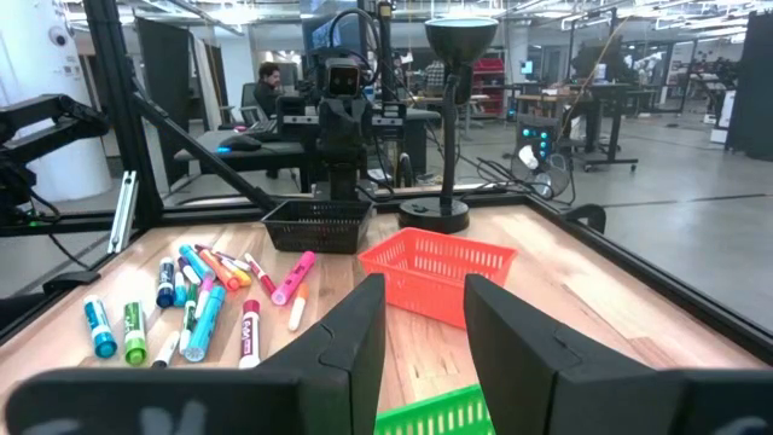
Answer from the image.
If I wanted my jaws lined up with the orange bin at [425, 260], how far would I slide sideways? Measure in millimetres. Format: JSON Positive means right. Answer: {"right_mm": 39}
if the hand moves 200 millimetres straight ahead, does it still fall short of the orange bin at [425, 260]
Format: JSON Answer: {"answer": true}
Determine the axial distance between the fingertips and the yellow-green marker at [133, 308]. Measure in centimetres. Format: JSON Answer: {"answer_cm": 26.6}
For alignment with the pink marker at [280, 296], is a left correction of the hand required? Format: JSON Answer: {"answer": true}
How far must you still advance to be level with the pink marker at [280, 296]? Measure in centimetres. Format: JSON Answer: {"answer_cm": 30.3}
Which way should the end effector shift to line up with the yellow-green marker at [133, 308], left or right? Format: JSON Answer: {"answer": "left"}
